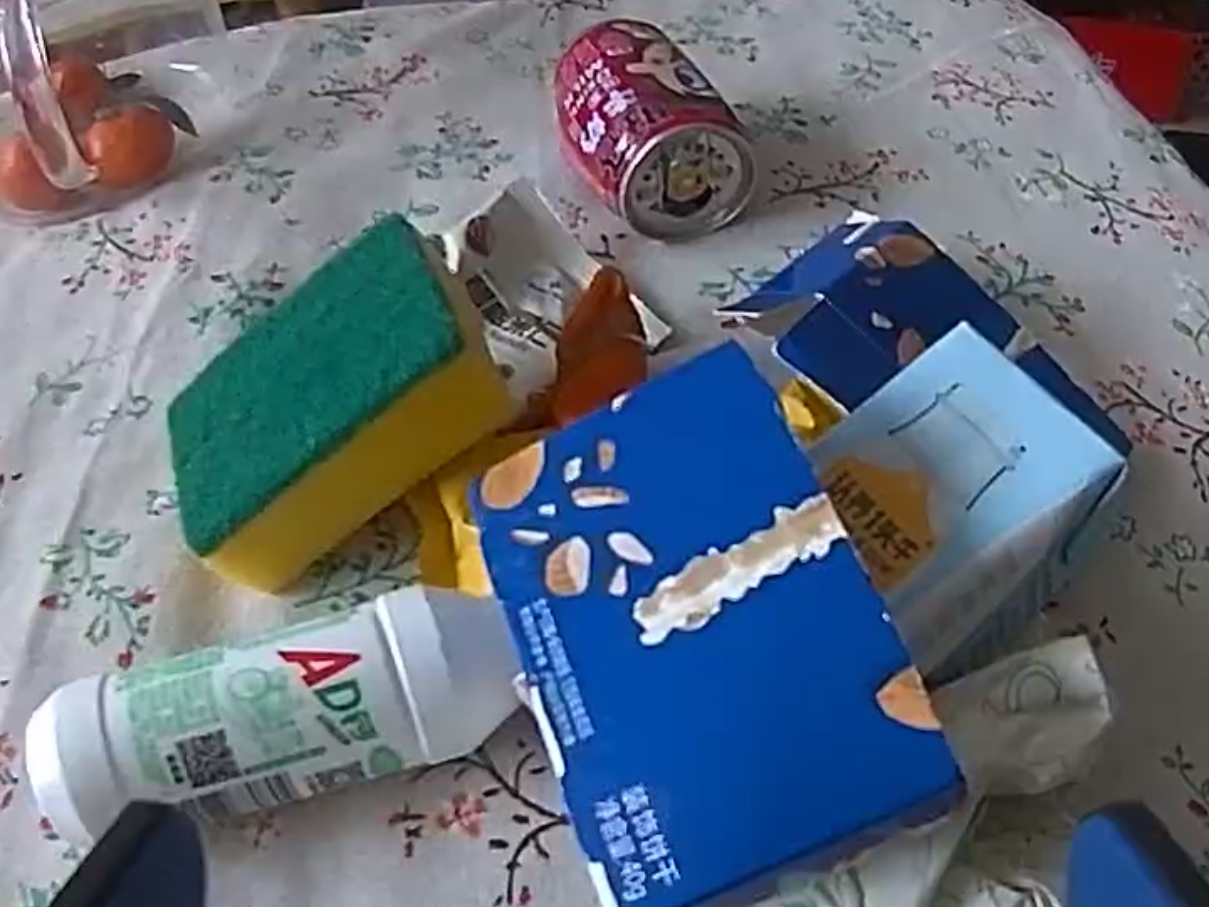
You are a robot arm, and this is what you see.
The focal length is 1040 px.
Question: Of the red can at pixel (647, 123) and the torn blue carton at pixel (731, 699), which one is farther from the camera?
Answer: red can

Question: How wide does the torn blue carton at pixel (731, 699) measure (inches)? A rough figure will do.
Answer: 2

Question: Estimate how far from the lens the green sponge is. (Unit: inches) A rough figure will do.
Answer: 9

